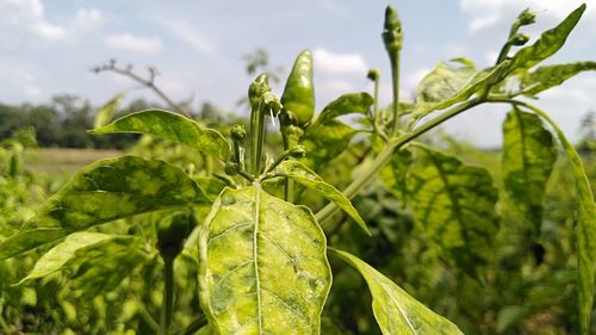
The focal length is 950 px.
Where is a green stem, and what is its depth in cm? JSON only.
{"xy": [390, 152], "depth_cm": 32.8}
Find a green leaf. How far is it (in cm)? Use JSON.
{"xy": [262, 265], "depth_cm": 22.8}
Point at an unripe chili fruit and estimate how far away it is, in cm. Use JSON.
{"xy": [300, 91], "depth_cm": 31.1}
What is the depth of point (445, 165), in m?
0.39
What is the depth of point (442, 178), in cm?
39.1
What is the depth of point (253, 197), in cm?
24.9
